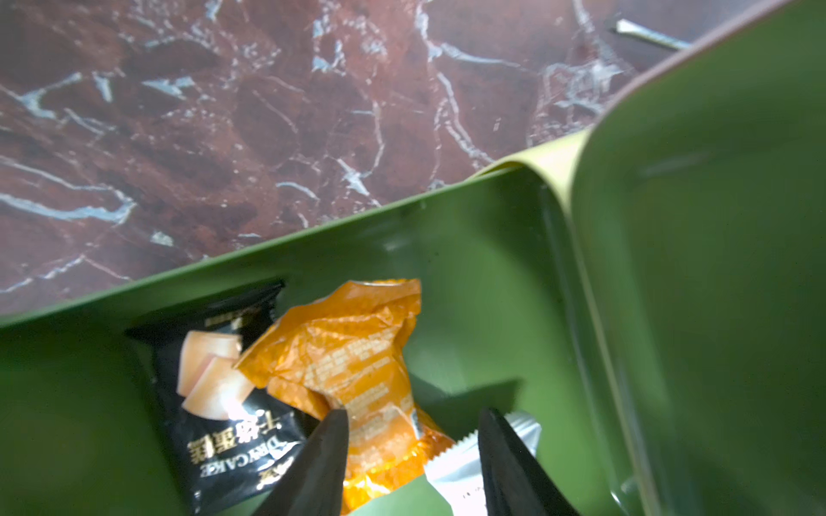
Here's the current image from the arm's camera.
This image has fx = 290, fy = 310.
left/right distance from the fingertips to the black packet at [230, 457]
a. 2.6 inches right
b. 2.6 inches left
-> b
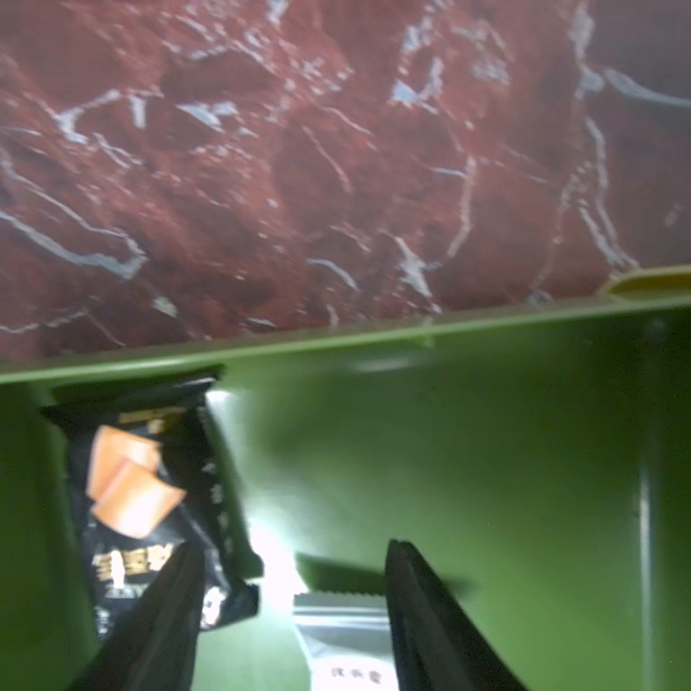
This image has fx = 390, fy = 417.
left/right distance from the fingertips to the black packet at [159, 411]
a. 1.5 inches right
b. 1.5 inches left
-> b
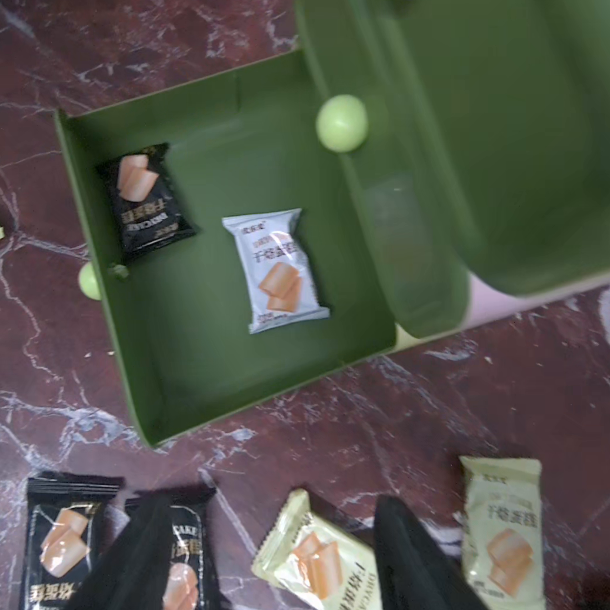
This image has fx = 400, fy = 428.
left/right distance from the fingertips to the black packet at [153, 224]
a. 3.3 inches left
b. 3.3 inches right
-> a
